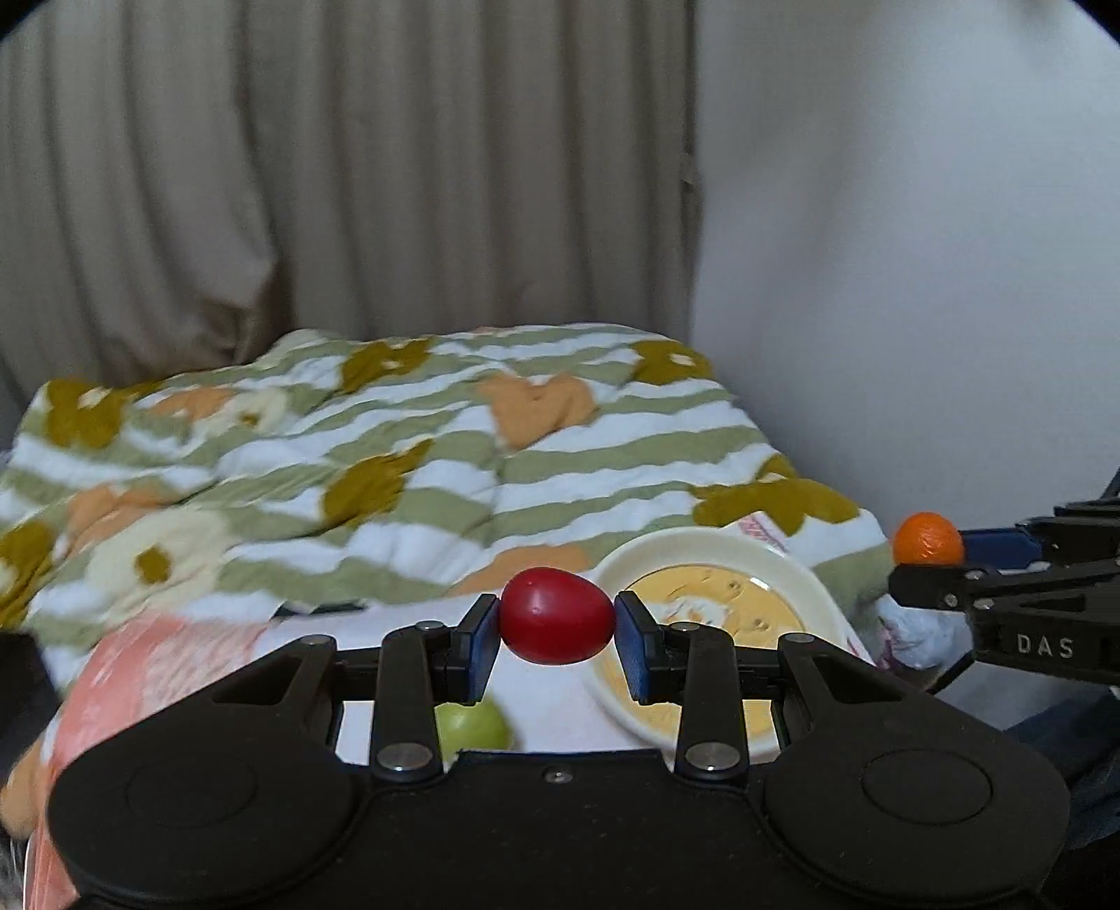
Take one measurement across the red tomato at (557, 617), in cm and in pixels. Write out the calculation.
Physical span ≈ 2.7 cm
Edges: (557, 569), (557, 665)
Span in pixels = 665 - 569 = 96 px
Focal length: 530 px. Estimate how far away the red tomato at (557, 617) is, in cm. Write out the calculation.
Distance from the camera = focal length · physical span / span in pixels = 530 · 2.7 / 96 = 14.9 cm
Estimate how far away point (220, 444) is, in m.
0.841
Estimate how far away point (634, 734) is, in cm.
31.8
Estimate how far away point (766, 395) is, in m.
1.136
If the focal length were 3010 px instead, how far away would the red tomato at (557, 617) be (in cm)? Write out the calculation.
Distance from the camera = focal length · physical span / span in pixels = 3010 · 2.7 / 96 = 84.7 cm
